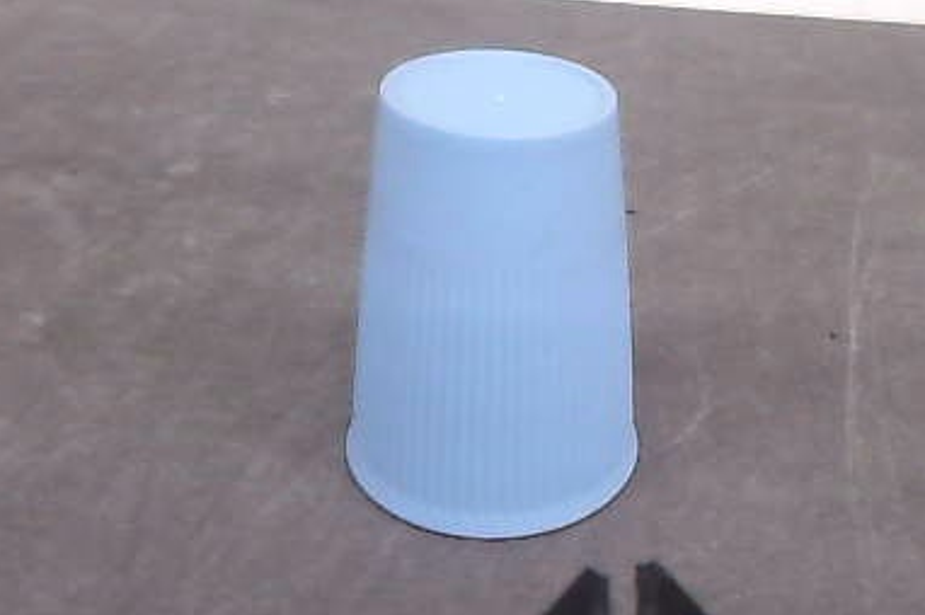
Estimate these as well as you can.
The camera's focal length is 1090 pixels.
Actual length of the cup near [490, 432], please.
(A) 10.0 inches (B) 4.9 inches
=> B
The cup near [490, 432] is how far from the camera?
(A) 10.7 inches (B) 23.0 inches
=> A
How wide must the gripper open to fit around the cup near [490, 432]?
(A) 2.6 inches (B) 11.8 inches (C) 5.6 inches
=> A
